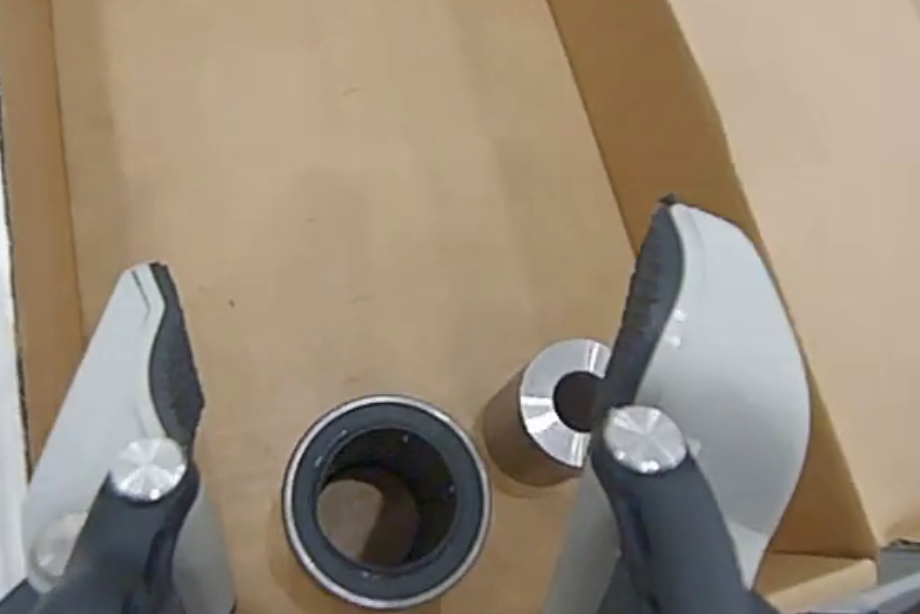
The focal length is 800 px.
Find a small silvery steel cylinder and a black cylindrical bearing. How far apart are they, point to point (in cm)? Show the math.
Small silvery steel cylinder: pixel (539, 421), depth ≈ 22.8 cm
Black cylindrical bearing: pixel (398, 445), depth ≈ 21.7 cm
Difference in the image plane ≈ 4.0 cm
Depth difference = 22.8 − 21.7 = 1.1 cm
Total distance = √(difference in the image plane² + depth difference²) = √(4.0² + 1.1²) = 4.1 cm
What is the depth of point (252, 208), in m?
0.291
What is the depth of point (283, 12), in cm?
32.2
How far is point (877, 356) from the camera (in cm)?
24.4
